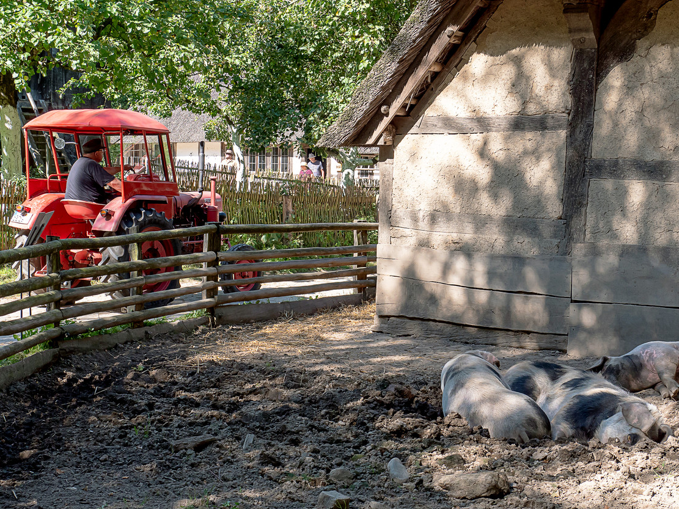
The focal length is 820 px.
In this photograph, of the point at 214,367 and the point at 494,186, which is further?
the point at 494,186

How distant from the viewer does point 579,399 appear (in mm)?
5534

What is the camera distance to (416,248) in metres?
9.18

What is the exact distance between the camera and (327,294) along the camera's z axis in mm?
12550

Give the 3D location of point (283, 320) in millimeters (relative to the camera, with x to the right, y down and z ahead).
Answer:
(-679, 805, 9990)

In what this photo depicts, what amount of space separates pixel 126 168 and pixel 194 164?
89.9 ft

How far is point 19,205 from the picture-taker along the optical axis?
10.3m

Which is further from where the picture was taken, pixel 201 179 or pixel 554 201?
pixel 201 179

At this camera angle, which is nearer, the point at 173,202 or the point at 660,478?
the point at 660,478

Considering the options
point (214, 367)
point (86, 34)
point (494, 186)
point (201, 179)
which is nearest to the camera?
point (214, 367)

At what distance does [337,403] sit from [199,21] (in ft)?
42.6

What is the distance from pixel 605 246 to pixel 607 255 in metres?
0.09

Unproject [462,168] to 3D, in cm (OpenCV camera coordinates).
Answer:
(131, -91, 879)

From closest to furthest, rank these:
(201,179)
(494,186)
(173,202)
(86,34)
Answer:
(494,186), (173,202), (86,34), (201,179)

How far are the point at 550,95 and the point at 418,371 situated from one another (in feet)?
10.1

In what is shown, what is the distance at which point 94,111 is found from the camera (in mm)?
10260

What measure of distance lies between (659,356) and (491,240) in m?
2.38

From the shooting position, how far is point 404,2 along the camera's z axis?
18462 mm

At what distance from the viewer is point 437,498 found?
14.6 feet

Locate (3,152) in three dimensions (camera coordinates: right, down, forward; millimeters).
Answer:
(-6858, -2085, 16706)

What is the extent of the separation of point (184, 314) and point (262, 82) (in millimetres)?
13205

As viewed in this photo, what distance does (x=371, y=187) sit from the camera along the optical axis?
1931 cm

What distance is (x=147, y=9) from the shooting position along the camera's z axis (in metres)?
15.0
